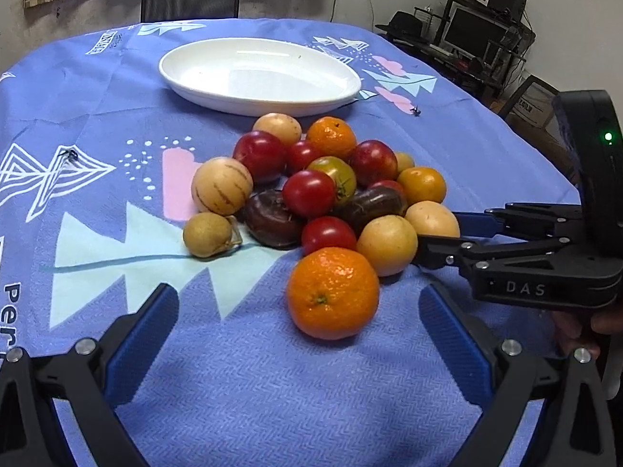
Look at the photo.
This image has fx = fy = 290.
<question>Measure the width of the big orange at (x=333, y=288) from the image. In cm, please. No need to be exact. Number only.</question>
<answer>4</answer>
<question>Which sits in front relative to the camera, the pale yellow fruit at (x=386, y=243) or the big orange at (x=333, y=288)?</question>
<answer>big orange</answer>
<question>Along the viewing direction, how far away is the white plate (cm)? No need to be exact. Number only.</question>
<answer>37</answer>
